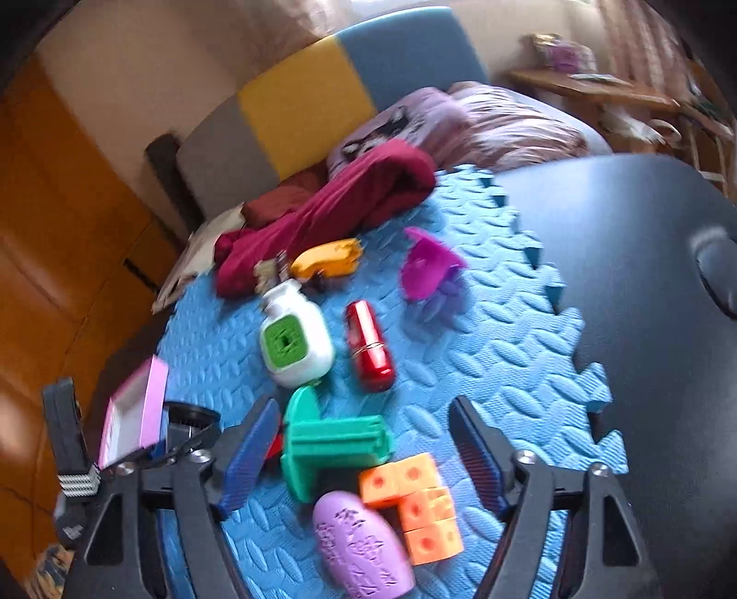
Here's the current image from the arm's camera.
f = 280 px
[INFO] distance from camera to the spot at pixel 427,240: 7.7 inches
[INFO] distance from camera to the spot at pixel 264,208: 22.1 inches
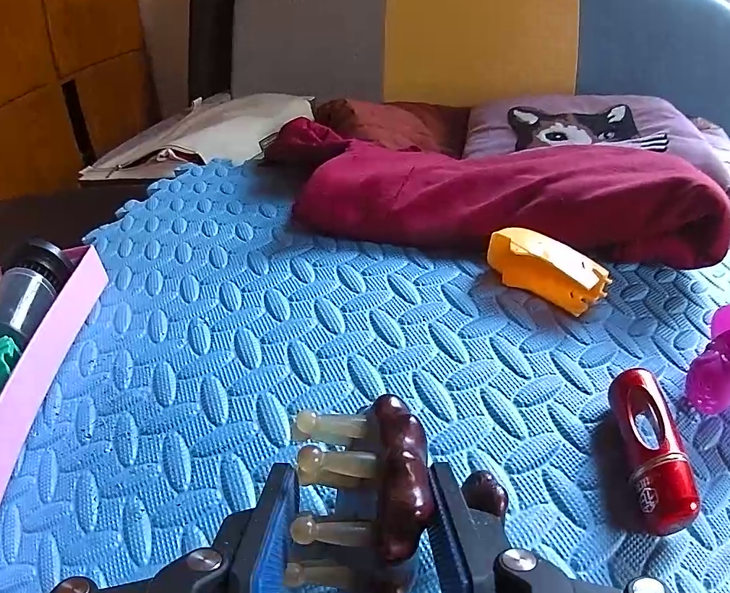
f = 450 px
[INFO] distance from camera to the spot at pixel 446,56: 30.5 inches
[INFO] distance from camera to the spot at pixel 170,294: 10.2 inches
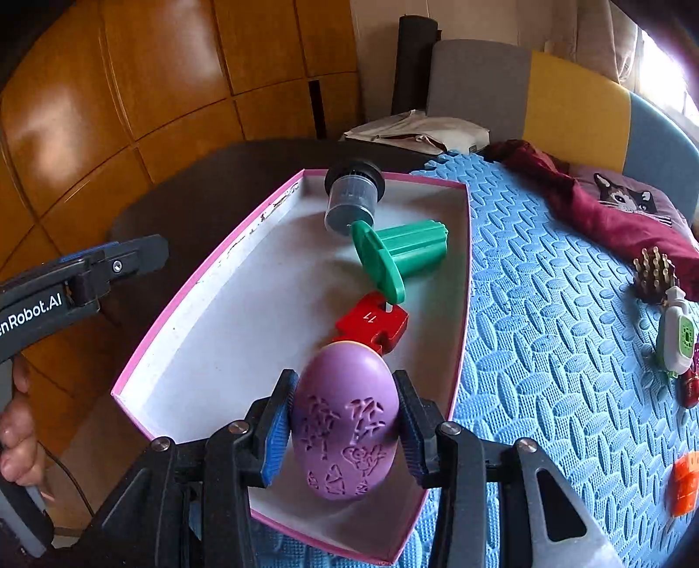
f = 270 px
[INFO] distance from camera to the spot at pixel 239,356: 6.6 inches
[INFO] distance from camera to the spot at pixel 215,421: 5.4 inches
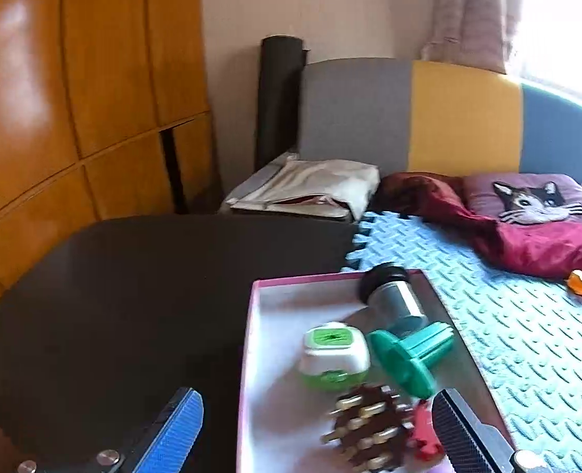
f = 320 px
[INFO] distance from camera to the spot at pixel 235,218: 23.9 inches
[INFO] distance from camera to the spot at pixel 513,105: 31.5 inches
